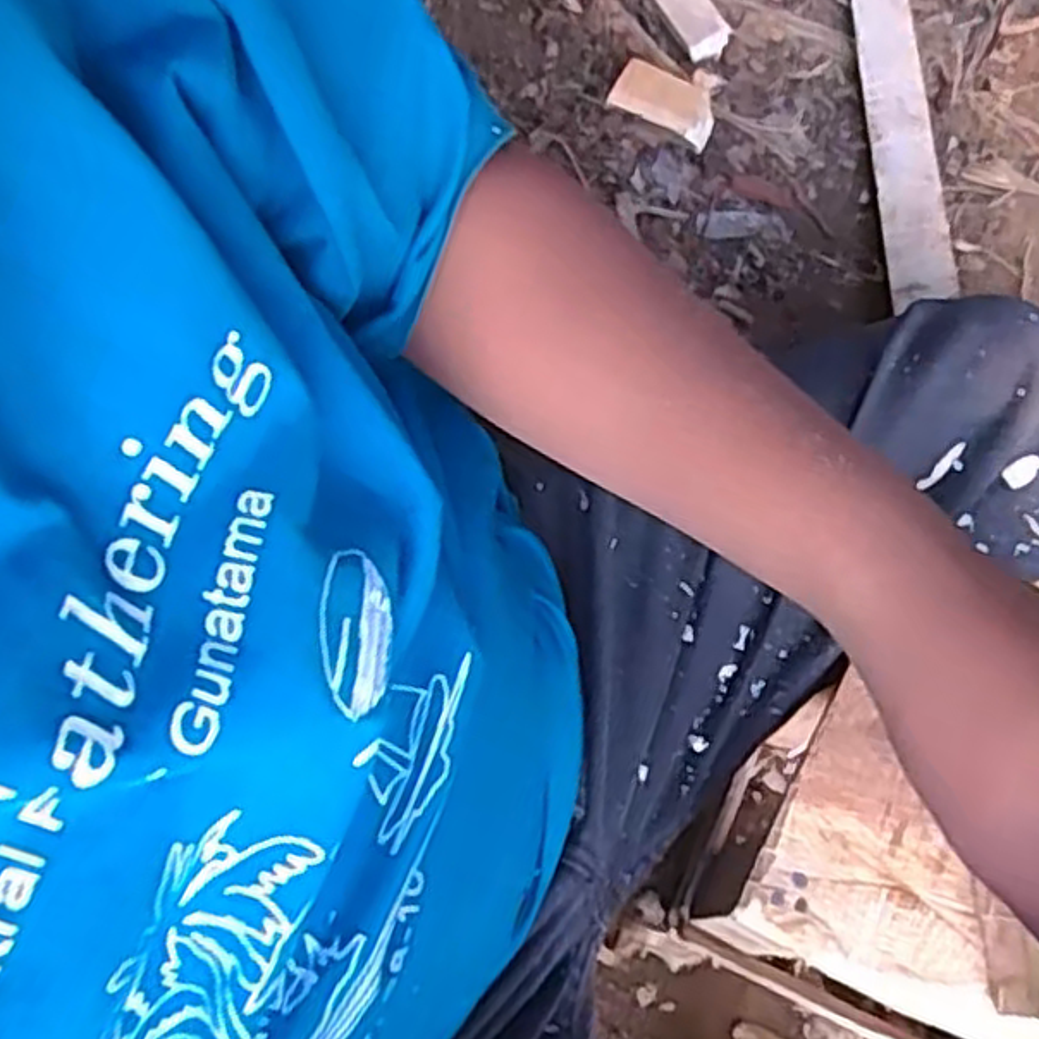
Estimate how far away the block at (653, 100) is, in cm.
81.7
